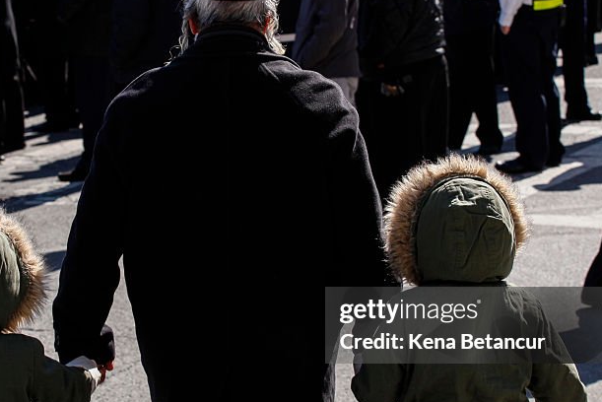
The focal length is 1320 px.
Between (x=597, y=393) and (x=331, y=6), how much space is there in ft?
11.0

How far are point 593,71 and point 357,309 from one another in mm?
11780

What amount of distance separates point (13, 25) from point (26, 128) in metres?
1.81

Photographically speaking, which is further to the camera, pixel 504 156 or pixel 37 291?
pixel 504 156

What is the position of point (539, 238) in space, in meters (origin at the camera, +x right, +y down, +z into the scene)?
(1.42, 0.23, 7.98)

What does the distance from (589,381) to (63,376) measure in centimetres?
306

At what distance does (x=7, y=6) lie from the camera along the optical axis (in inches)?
445

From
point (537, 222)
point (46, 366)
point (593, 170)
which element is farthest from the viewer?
point (593, 170)

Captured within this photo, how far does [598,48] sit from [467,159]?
1324 cm

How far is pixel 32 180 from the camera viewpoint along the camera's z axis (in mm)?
10244

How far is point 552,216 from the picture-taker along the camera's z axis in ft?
27.9

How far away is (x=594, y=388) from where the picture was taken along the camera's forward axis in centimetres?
562

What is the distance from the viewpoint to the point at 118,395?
5610mm

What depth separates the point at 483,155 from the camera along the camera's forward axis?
10601 millimetres

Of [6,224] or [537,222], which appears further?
[537,222]

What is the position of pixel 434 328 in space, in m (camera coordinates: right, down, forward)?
(0.32, 0.31, 3.26)

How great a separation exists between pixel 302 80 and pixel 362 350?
0.69 metres

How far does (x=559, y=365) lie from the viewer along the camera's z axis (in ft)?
10.8

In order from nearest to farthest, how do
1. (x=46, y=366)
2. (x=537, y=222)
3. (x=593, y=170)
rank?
(x=46, y=366)
(x=537, y=222)
(x=593, y=170)

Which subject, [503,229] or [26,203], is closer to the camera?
[503,229]

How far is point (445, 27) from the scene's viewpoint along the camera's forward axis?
10642mm

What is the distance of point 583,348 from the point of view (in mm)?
6064

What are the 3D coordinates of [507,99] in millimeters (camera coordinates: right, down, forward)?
(2064, -1019, 13389)
